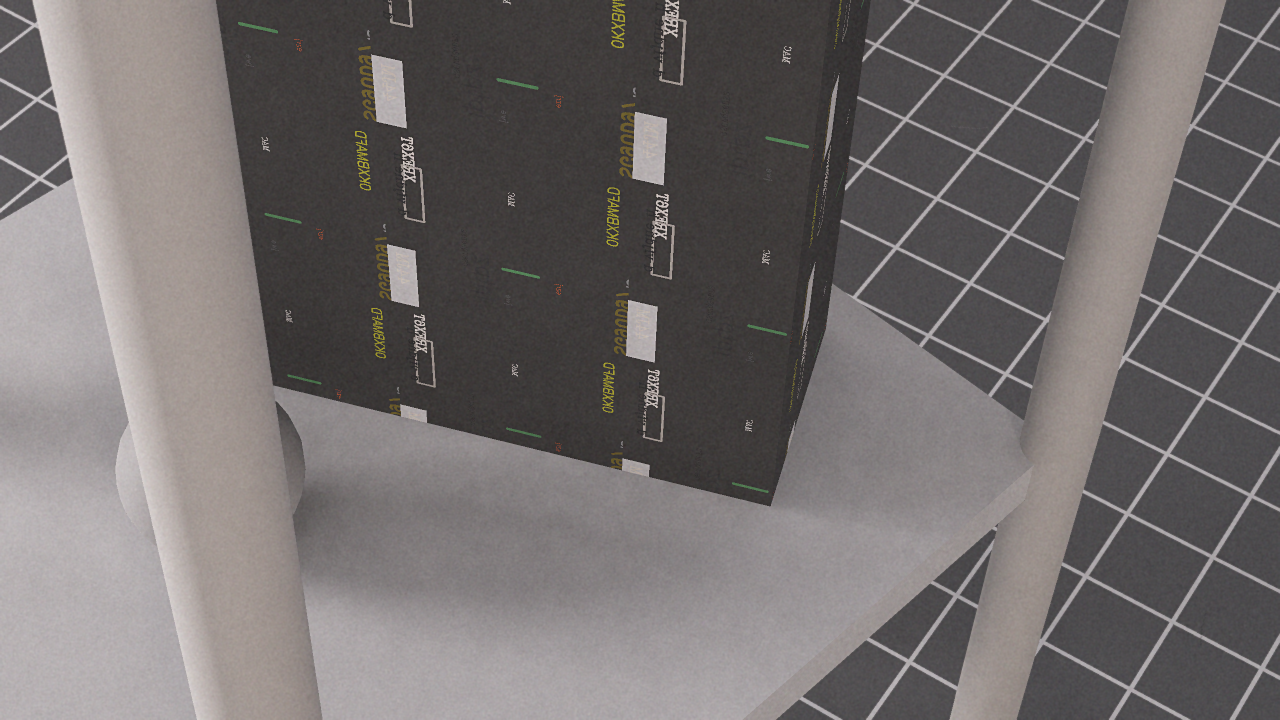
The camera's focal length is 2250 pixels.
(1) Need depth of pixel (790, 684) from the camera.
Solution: around 51.2 cm
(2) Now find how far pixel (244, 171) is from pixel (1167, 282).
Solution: around 64.1 cm
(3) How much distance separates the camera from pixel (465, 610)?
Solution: around 51.9 cm
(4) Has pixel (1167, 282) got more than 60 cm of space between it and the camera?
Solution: yes
